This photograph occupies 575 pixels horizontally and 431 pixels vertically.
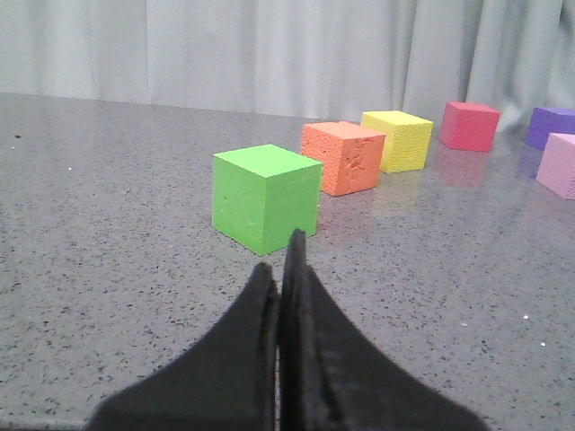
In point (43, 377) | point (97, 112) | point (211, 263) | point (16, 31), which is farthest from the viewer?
point (16, 31)

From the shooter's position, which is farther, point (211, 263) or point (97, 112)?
point (97, 112)

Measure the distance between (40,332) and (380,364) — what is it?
0.22 meters

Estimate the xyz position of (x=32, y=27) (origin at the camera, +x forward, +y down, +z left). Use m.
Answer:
(0.718, -0.272, 0.413)

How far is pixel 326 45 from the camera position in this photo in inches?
29.06

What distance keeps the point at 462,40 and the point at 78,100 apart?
64.7 cm

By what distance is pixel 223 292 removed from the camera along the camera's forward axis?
27.5 cm

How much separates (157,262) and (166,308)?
0.171 ft

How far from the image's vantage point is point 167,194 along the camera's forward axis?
1.346 feet

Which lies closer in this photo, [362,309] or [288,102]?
[362,309]

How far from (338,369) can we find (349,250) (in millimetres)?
273

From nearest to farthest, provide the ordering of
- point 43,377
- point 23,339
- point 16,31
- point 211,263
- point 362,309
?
point 43,377 < point 23,339 < point 362,309 < point 211,263 < point 16,31

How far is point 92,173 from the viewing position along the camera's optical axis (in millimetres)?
443

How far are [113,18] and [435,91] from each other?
546 mm

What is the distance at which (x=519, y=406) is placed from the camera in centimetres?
21.1

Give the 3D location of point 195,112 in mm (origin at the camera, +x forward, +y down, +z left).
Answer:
(740, -139, 156)

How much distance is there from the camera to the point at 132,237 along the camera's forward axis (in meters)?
0.33

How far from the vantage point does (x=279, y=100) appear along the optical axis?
2.528 feet

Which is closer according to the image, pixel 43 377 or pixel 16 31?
pixel 43 377

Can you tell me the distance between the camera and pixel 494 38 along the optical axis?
2.386ft

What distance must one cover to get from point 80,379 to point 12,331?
0.179 ft

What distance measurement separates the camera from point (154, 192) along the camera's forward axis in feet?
1.34

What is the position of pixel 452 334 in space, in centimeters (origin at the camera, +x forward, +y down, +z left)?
(25.6, 8.0, -9.5)
